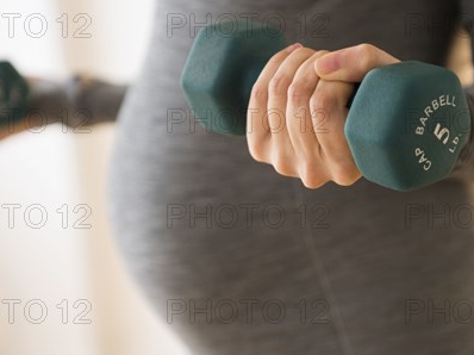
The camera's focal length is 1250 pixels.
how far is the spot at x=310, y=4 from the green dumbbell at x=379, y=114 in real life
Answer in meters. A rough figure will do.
0.19 meters

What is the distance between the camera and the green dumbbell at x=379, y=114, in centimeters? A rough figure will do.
69 centimeters

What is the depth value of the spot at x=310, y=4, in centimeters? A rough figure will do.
86 centimeters

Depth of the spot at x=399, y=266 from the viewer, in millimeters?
881 millimeters

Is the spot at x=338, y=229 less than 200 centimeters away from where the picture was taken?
Yes

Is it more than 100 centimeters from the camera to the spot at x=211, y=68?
No

